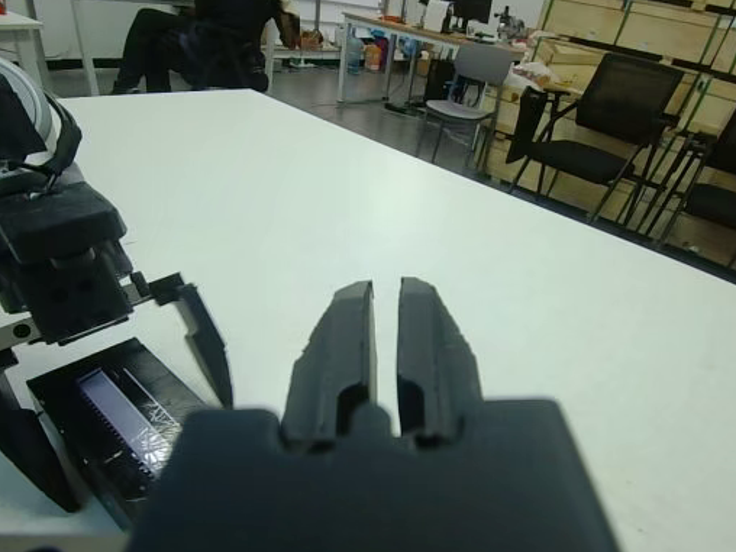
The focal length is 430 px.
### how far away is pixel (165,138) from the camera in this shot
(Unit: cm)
about 60.6 centimetres

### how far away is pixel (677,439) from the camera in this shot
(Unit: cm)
about 26.6 centimetres

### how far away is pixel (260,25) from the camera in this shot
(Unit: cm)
about 214.5 centimetres

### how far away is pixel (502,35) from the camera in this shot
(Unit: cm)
about 313.0 centimetres

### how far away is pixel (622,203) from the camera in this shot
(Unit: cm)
about 208.6 centimetres

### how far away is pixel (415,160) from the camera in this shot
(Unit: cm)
about 66.4 centimetres

